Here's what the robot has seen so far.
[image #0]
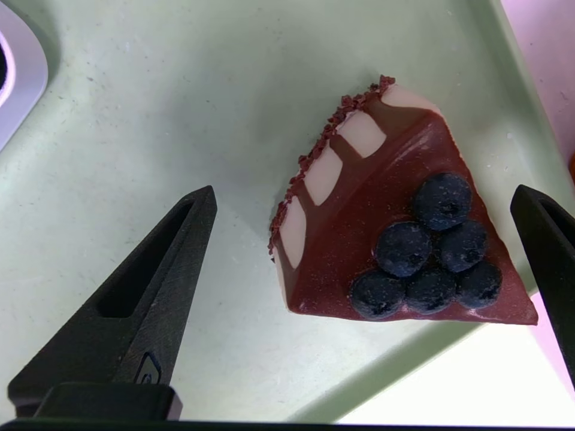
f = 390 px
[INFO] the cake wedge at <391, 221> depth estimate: 10 cm
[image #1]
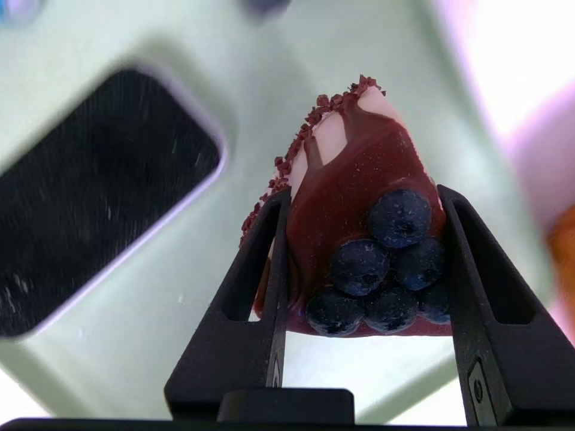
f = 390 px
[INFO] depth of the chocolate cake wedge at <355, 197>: 9 cm
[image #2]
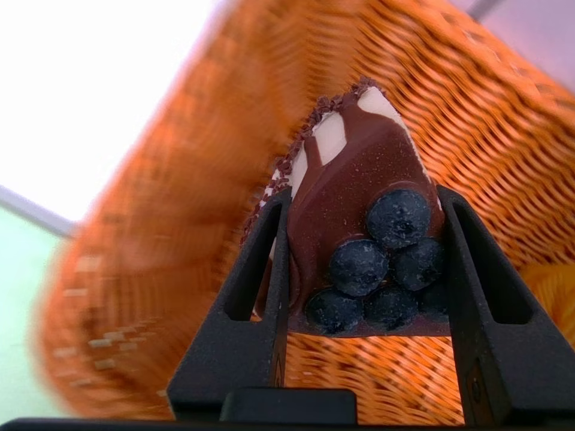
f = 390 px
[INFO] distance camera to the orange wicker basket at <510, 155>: 18 cm
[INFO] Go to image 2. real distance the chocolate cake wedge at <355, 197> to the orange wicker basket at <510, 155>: 14 cm
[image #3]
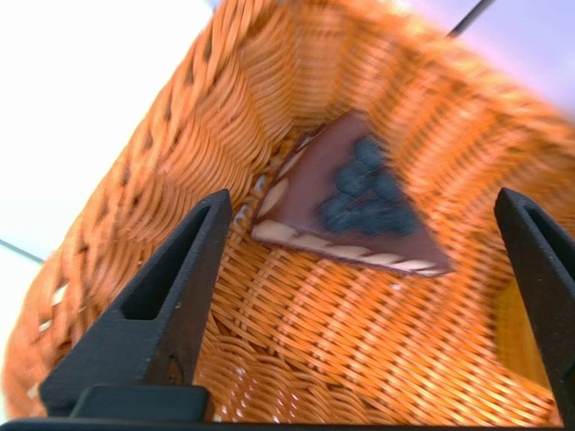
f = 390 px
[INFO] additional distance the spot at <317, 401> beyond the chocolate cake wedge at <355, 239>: 3 cm
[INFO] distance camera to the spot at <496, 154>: 18 cm
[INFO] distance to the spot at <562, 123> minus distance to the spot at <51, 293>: 3 cm
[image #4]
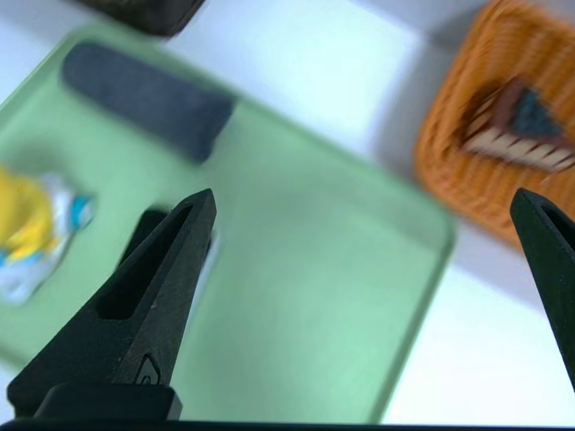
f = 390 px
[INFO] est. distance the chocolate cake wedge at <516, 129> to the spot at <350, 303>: 20 cm
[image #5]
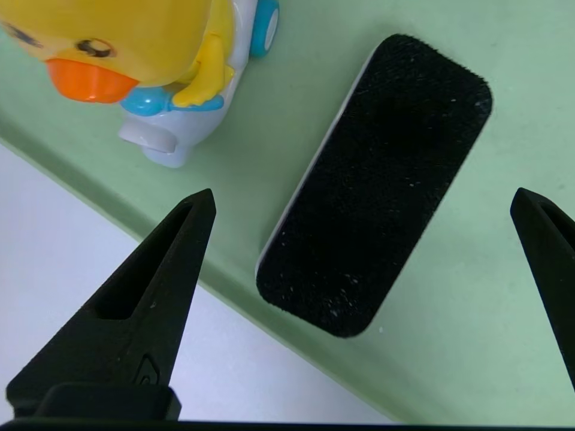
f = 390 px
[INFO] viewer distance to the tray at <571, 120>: 17 cm
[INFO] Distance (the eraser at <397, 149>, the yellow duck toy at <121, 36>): 10 cm
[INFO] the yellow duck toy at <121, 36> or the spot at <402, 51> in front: The yellow duck toy at <121, 36>
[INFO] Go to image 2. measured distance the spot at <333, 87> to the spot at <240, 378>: 16 cm
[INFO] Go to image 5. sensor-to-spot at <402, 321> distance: 19 cm
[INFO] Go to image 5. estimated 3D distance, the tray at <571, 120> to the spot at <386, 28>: 10 cm
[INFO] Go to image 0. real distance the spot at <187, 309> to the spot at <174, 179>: 5 cm
